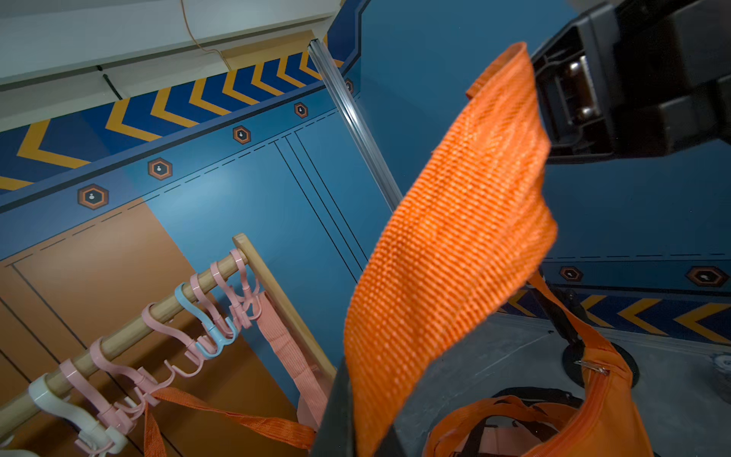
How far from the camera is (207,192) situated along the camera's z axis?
0.597 m

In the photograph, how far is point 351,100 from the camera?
32.02 inches

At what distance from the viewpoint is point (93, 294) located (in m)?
0.471

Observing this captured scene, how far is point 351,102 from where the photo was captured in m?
0.813

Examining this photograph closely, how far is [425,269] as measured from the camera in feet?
0.218

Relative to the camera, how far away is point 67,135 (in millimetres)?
479

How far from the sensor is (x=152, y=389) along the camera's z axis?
355 millimetres

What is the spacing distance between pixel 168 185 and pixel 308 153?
0.354 m

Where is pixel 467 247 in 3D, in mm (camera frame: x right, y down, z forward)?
(28, 6, 65)

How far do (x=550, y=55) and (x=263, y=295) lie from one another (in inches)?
17.86

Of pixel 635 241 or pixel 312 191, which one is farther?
pixel 312 191

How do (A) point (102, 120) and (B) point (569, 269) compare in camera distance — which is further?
(B) point (569, 269)

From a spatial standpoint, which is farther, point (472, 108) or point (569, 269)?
point (569, 269)

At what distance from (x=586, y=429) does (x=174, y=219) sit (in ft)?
2.312

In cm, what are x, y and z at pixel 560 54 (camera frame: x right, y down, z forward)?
(10.1, -7.9, 12.7)

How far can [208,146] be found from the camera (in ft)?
2.002

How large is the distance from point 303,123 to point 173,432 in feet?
2.436
